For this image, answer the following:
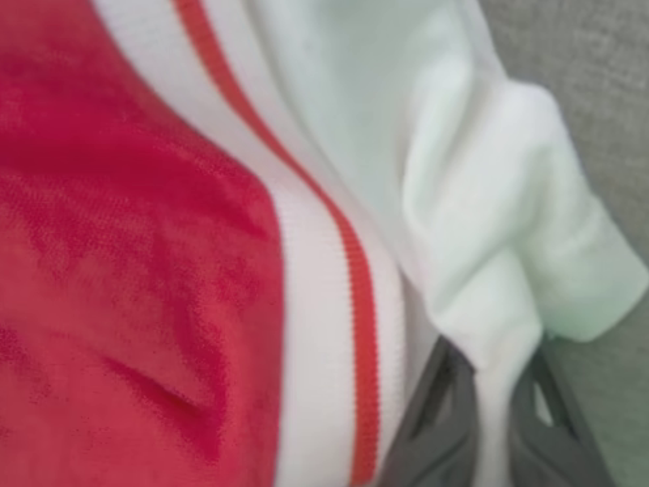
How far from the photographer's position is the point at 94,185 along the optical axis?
0.363ft

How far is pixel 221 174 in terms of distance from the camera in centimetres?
10.6

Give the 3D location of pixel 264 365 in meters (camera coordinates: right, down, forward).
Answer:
(-0.008, 0.018, 0.096)

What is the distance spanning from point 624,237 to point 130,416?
80mm

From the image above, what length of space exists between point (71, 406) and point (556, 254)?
75 millimetres

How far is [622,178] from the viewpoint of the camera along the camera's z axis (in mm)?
95

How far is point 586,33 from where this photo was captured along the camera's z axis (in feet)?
0.33

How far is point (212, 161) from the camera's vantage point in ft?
0.35

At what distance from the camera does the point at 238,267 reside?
0.10m

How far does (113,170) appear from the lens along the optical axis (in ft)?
0.36

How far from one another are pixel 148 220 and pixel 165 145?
12 millimetres

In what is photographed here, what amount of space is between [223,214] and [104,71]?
2.8 centimetres

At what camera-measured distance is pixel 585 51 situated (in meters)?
0.10

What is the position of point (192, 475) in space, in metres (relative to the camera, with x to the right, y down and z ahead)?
(-0.019, 0.034, 0.098)

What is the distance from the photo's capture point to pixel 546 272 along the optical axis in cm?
8.9

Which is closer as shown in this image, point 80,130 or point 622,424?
point 622,424

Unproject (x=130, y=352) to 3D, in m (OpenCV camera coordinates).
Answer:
(-0.028, 0.017, 0.103)

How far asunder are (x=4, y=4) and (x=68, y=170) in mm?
25

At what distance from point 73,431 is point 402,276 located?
2.12 inches
